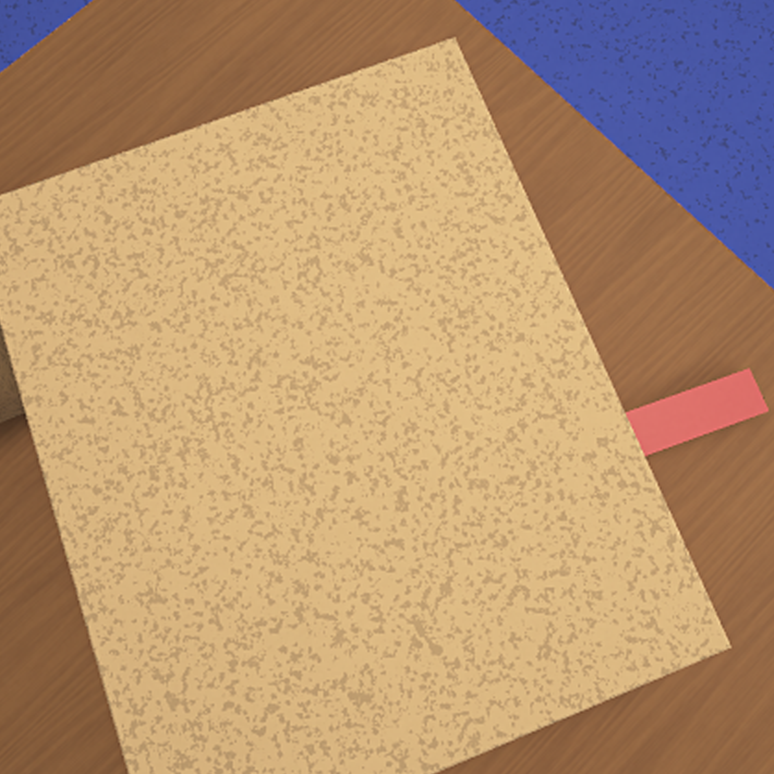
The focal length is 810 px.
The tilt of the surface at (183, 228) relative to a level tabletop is 0°.
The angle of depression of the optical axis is 81°.
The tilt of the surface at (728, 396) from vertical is 90°.
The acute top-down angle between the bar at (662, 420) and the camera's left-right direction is 19°.
